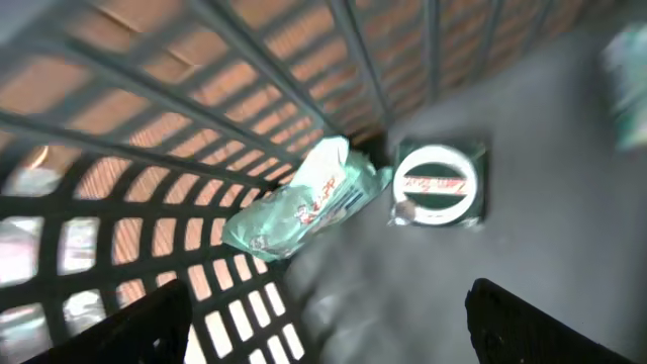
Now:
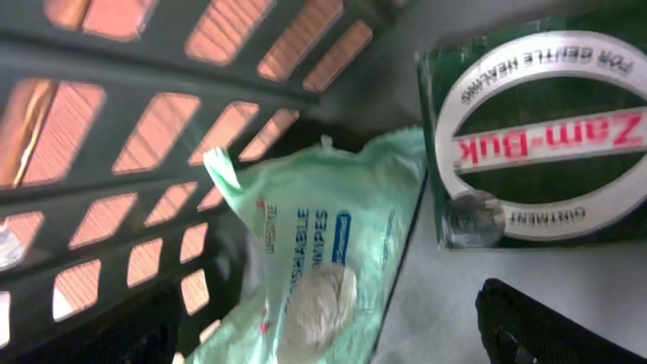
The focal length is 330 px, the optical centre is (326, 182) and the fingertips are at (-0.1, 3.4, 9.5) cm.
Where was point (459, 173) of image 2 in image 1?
[402, 191]
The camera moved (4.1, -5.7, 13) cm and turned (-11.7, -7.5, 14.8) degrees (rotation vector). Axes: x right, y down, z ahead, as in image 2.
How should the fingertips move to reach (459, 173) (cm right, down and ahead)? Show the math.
Same point in image 1: (402, 191)
Lens distortion: small
With the camera's turn undone = (402, 191) rotated by (11.7, 7.5, -14.8) degrees = (442, 96)
Disparity in y = 96 - 173 = -77 px
Pixels from centre = 96 - 182 = -86 px
Depth = (focal length * move down - pixels from centre * move ahead) / disparity = (330 * (-5.7) - (-86) * 13) / (-77) = (-1881 - (-1118)) / (-77) = -763 / (-77) = 9.9 cm
Right of the camera = (x - centre x) * depth / focal length = (459 - 326) * 9.9 / 330 = 4.0 cm
Down from the camera = (y - centre y) * depth / focal length = (173 - 182) * 9.9 / 330 = -0.3 cm
From the fingertips = (right, down, depth) - fingertips = (4.0, -0.3, 9.9) - (-0.1, 3.4, 9.5) = (4.1, -3.7, 0.4) cm
Between the fingers? no
